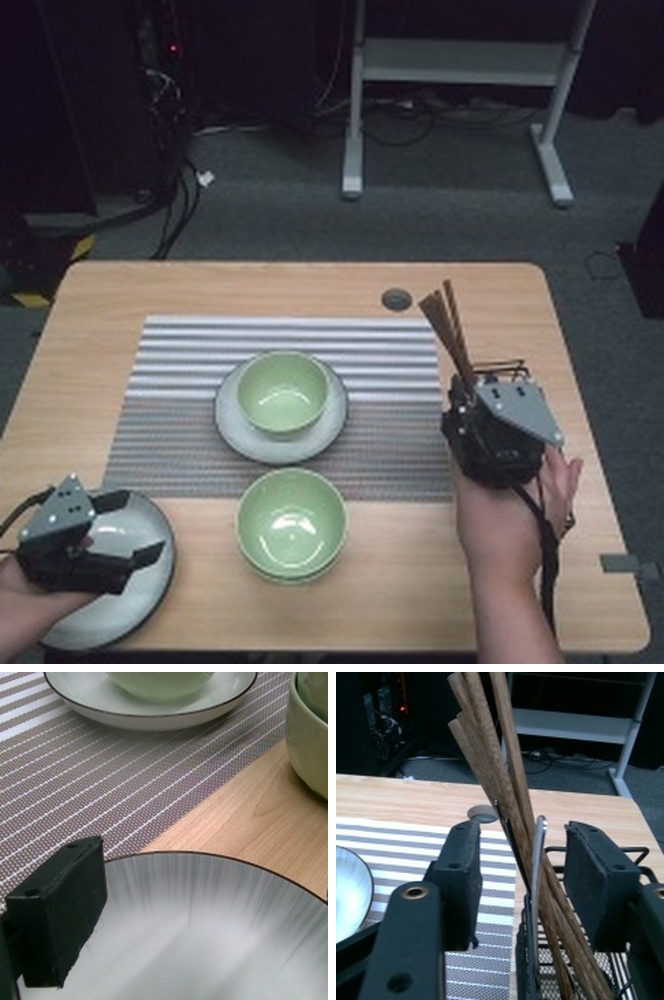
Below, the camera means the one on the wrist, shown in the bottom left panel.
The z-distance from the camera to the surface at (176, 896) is 14.9 cm.
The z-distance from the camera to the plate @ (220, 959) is 14.4 cm.
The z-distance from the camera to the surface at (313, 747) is 18.3 cm.
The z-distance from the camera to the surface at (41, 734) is 27.1 cm.
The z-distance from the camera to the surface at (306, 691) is 17.4 cm.
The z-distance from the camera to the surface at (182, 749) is 25.7 cm.
